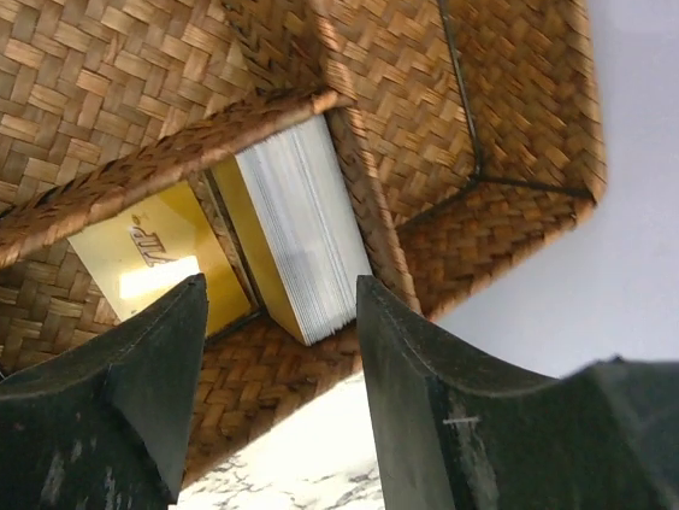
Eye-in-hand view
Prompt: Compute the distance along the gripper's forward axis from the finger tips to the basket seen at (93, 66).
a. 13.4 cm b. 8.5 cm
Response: b. 8.5 cm

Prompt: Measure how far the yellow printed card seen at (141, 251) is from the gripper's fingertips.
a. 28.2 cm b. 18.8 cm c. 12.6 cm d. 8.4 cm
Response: d. 8.4 cm

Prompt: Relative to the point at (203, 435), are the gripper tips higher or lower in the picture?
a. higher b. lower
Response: a. higher

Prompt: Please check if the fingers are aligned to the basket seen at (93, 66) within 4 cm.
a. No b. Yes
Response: a. No

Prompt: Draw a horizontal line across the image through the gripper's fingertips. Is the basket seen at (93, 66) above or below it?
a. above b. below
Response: a. above

